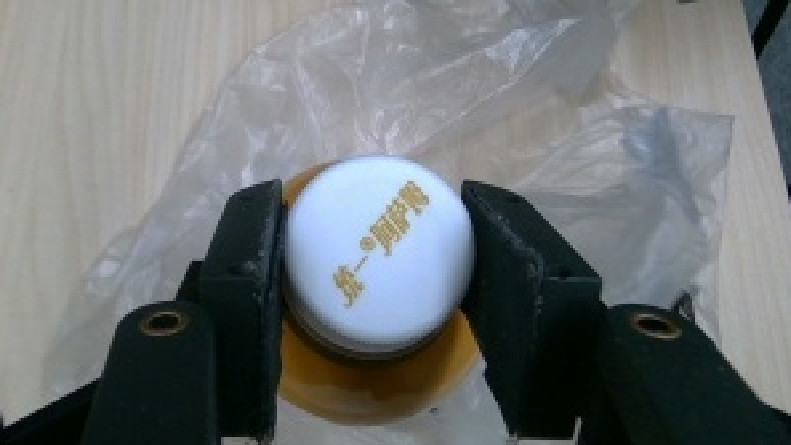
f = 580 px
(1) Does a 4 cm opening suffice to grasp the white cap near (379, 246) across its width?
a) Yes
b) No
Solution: a
